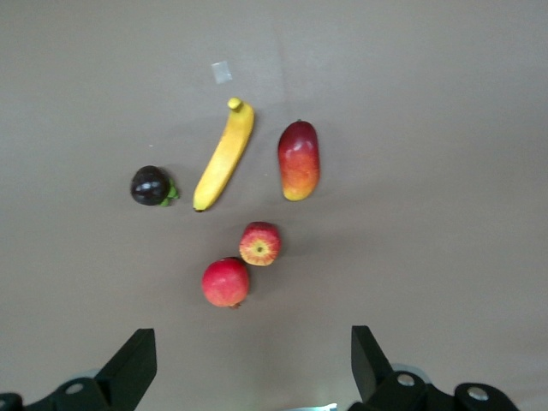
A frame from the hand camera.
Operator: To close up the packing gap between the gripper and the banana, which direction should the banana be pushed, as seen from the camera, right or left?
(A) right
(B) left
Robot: A
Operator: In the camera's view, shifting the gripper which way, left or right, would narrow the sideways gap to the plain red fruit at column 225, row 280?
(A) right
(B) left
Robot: B
